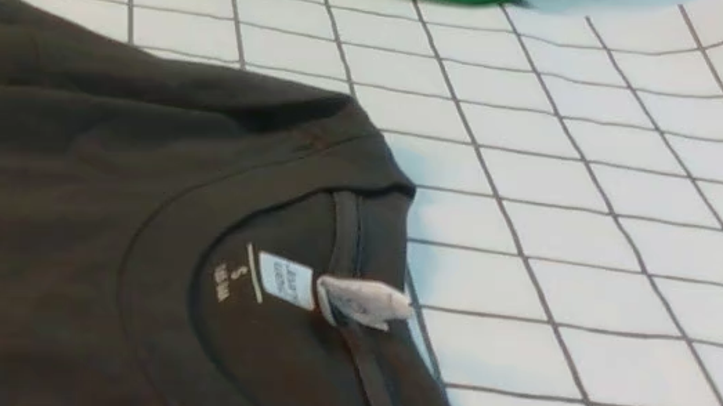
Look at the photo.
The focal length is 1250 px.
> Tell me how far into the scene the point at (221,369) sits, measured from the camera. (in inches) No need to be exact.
around 13 in
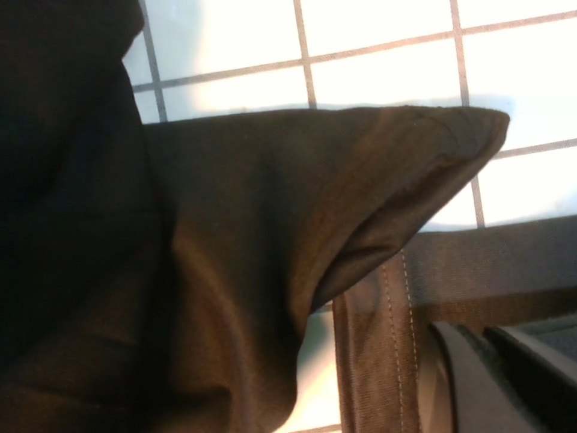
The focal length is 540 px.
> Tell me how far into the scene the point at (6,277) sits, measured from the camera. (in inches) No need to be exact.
around 4 in
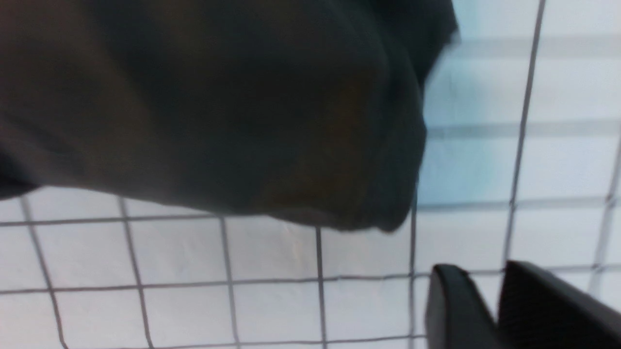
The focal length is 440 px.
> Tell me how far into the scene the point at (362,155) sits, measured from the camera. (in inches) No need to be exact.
around 7 in
